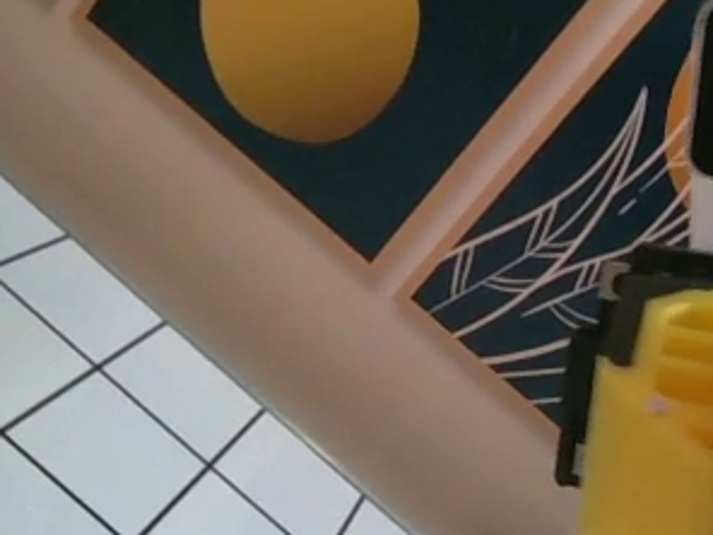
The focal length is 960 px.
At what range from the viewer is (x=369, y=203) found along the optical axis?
76.4 cm

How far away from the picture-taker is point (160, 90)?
2.602 feet

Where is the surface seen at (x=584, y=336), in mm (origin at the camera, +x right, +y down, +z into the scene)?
(56, 17, 230)

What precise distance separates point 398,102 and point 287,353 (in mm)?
229

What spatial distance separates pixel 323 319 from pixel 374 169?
13.3 cm

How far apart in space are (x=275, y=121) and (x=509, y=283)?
227mm

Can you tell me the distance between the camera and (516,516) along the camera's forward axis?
792 mm

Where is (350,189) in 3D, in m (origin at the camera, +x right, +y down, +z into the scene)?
(-0.003, -0.063, 0.766)

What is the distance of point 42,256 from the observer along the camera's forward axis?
711 millimetres

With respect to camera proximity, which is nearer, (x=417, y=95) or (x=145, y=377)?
(x=145, y=377)

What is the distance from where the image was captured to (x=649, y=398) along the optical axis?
6.26 inches

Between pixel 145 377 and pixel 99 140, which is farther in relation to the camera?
pixel 99 140

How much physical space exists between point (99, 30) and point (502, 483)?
19.64 inches

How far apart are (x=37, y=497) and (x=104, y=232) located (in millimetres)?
290

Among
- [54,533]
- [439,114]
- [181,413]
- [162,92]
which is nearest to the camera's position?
[54,533]

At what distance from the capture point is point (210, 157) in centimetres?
79.2

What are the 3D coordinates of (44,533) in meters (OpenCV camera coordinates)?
(-0.168, 0.144, 0.531)

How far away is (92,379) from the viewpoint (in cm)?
64.5

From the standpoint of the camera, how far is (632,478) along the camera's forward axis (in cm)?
15.7

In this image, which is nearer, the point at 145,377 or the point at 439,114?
the point at 145,377

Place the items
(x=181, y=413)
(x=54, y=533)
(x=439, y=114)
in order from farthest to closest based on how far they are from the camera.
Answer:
1. (x=439, y=114)
2. (x=181, y=413)
3. (x=54, y=533)

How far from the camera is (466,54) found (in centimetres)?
71.1

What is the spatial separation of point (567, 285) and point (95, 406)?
1.164ft
